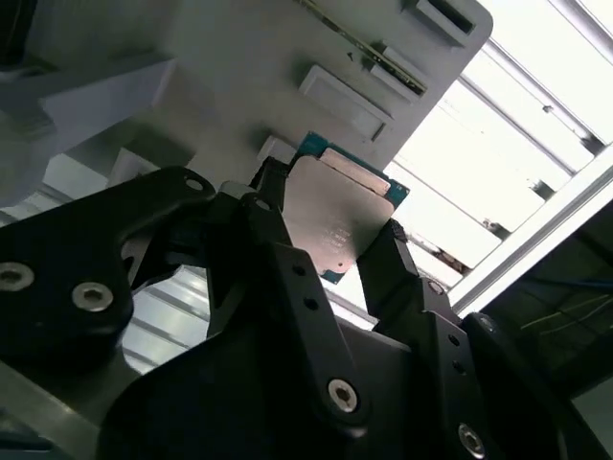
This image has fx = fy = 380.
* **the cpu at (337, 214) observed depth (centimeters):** 14.7
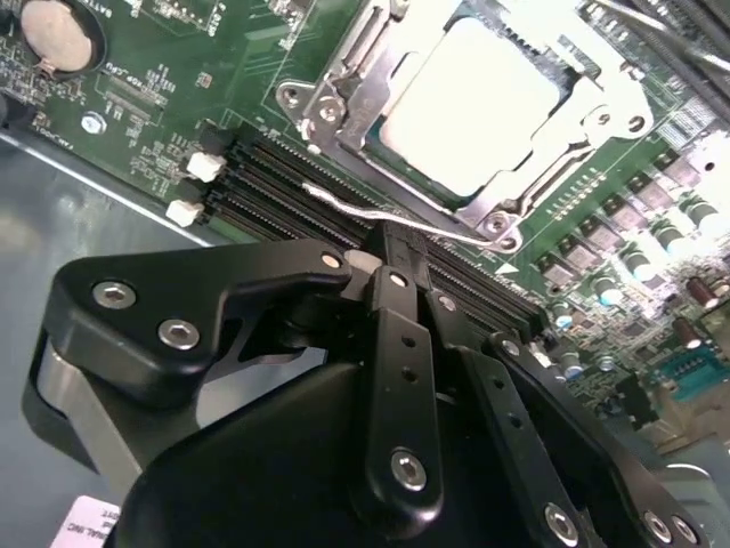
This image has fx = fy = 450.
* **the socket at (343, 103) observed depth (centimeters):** 14.0
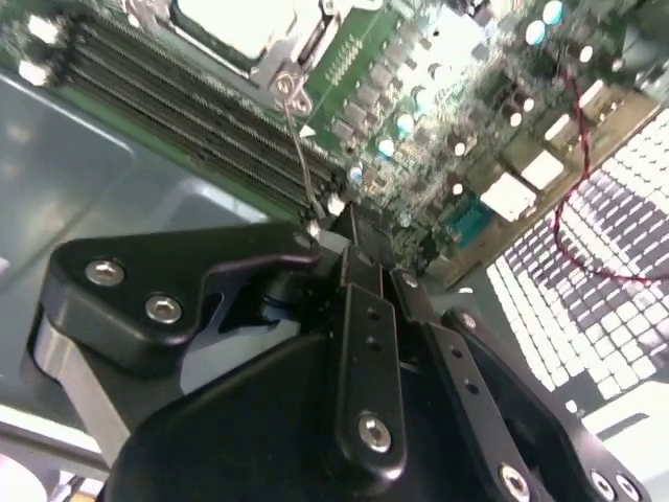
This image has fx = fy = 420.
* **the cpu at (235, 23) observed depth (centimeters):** 17.6
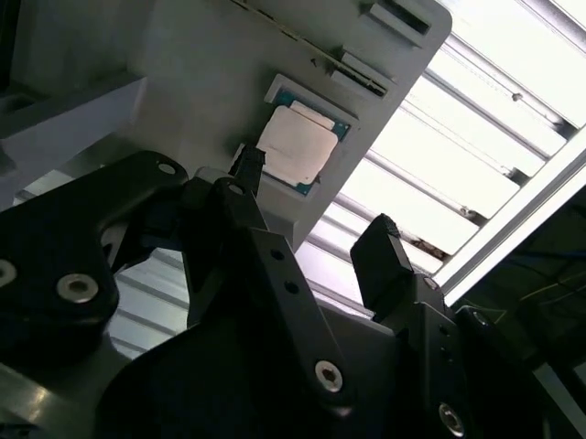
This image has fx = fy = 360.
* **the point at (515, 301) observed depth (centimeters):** 129.9
